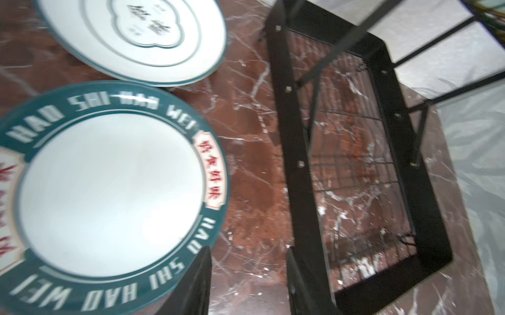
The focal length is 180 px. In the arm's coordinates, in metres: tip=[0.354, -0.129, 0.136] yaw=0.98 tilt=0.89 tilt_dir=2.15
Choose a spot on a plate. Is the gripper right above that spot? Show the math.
Plate: pixel (156, 43)
Going straight down, the gripper lands at: (208, 239)
Offset right in the image ≈ -0.081 m
Offset up in the image ≈ 0.224 m
Image right, in the arm's axes = (cos(yaw), sin(yaw)) = (cos(0.98), sin(0.98)) = (0.557, 0.830)
Image up, in the arm's axes = (-sin(yaw), cos(yaw)) = (-0.830, 0.557)
Move = offset right · image right + offset up · image up = -0.081 · (0.557, 0.830) + 0.224 · (-0.830, 0.557) = (-0.231, 0.058) m
Goal = tip + move = (0.354, -0.129) + (-0.231, 0.058) = (0.123, -0.071) m
Length of the move = √((-0.231)² + 0.058²) = 0.238 m
Lined up (within 0.02 m)? 0.238 ≥ 0.02, so no
